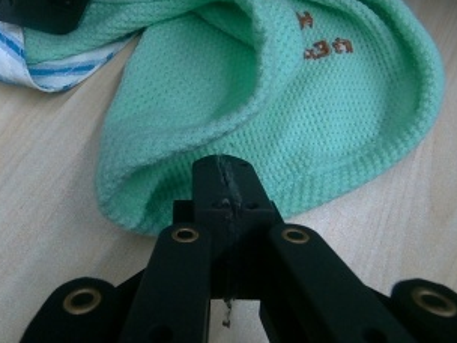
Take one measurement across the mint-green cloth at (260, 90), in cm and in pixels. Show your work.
Actual size ≈ 12.7 cm
Edge pixels: (109, 111), (440, 67)
Size in the image = √((440 − 109)² + (111 − 67)²) = 334 px
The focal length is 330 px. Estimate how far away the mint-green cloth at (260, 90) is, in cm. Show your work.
Depth = focal length × actual size / size in the image = 330 × 12.7 / 334 = 12.5 cm
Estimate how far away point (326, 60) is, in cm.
13.5
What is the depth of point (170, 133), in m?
0.094
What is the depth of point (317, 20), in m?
0.142
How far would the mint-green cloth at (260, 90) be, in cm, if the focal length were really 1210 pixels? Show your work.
Depth = focal length × actual size / size in the image = 1210 × 12.7 / 334 = 46.0 cm
